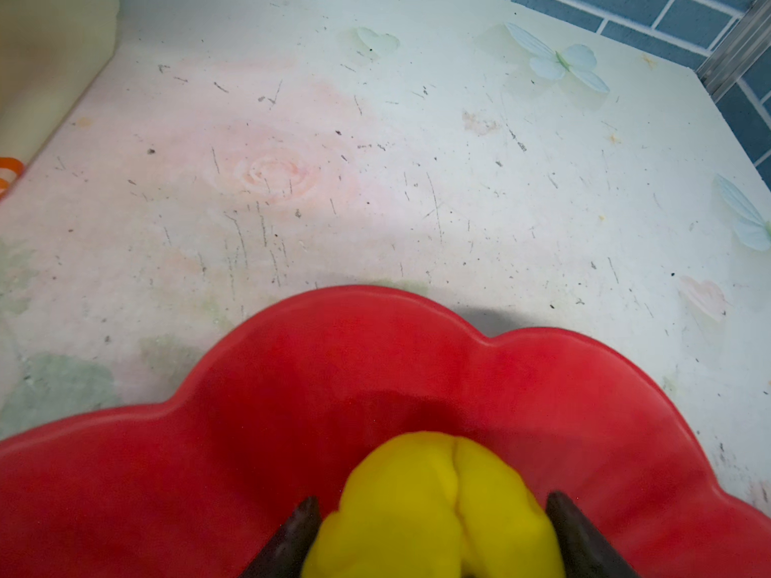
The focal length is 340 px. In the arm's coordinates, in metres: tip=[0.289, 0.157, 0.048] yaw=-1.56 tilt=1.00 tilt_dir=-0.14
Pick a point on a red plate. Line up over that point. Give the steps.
Red plate: pixel (146, 472)
Where the gripper would land: (425, 510)
Error right in the picture ≈ -0.069 m
Error up in the picture ≈ 0.008 m
Picture right, in the arm's axes = (cos(yaw), sin(yaw)) = (cos(-1.56), sin(-1.56)) = (0.011, -1.000)
Picture up, in the arm's axes = (-sin(yaw), cos(yaw)) = (1.000, 0.011)
Move = error right × picture right + error up × picture up = -0.069 × (0.011, -1.000) + 0.008 × (1.000, 0.011) = (0.007, 0.069) m
Target = tip + move = (0.289, 0.157) + (0.007, 0.069) = (0.296, 0.226) m
Distance to move = √(0.007² + 0.069²) = 0.069 m
Lined up before moving (within 0.02 m)? 0.069 ≥ 0.02, so no
